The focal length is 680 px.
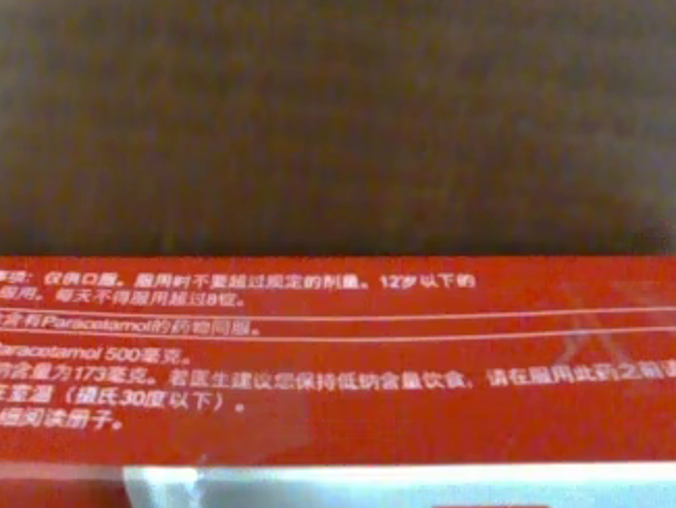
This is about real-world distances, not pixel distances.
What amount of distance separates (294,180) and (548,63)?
2.6 cm

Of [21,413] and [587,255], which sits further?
[587,255]

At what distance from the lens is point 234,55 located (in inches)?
2.40

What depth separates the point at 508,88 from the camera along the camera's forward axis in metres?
0.06

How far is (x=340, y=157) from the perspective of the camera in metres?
0.07

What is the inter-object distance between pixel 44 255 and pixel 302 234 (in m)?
0.03

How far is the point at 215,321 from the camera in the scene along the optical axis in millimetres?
62

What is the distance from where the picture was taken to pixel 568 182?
7.0 cm

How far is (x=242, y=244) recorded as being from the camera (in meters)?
0.07

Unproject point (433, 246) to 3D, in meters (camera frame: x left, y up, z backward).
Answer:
(-0.010, 0.001, -0.074)

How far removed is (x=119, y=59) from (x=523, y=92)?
1.47 inches

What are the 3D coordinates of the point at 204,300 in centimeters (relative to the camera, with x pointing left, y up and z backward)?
(1.3, -0.5, -6.4)

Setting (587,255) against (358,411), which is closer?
(358,411)

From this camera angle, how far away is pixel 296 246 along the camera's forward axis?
0.07 m

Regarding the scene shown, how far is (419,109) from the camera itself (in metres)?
0.07

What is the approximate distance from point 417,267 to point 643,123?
25mm

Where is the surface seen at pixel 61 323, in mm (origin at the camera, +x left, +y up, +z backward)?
(26, -7, -61)

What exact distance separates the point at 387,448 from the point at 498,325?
0.058 ft

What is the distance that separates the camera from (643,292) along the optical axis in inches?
2.68
